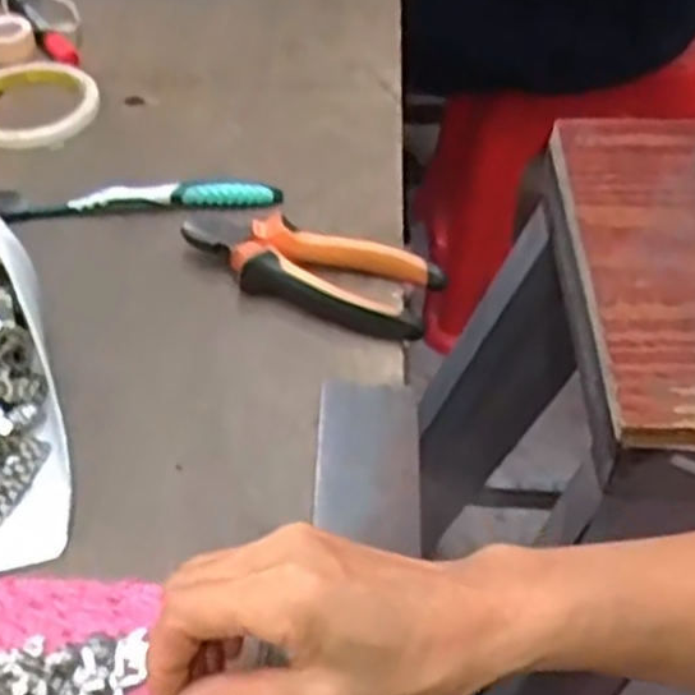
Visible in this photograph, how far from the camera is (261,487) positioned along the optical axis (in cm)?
47.4

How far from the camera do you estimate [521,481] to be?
3.753 ft

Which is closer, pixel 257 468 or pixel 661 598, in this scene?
pixel 661 598

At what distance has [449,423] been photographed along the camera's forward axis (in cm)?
96.0

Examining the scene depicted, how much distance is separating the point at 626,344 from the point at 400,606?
0.303m

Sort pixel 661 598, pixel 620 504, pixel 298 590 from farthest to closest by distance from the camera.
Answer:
1. pixel 620 504
2. pixel 661 598
3. pixel 298 590

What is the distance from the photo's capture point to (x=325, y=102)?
700 millimetres

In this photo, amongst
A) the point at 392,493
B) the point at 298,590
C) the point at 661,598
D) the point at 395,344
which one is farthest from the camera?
the point at 395,344

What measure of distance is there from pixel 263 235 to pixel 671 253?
0.881 feet

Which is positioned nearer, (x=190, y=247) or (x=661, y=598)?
(x=661, y=598)

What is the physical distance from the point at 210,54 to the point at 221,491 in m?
0.402

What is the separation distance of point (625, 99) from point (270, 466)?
1.023m

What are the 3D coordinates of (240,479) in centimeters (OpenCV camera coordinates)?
(-5.2, 6.4, 47.8)

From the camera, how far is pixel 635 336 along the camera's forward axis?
592mm

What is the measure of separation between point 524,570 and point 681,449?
229 mm

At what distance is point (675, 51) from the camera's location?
1217 millimetres

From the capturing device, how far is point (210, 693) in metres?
0.342

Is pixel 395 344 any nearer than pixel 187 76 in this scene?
Yes

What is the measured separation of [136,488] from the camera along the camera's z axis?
18.48 inches

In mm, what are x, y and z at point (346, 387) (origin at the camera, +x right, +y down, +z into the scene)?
(0, 20, 498)

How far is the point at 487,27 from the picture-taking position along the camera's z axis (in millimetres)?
1187

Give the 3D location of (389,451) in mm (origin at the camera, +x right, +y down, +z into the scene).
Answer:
(20, 50, 478)

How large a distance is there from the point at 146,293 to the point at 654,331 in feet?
0.984
